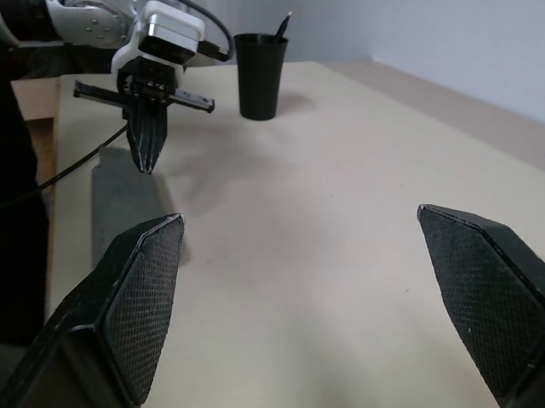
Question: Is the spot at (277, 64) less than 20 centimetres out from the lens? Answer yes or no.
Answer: No.

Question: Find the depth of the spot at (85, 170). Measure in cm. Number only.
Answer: 38.2

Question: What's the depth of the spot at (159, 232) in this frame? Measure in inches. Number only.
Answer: 3.2

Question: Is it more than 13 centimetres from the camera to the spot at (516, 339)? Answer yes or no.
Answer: No.

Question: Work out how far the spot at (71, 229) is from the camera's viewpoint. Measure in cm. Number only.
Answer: 30.6

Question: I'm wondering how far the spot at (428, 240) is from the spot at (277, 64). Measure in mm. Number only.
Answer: 450

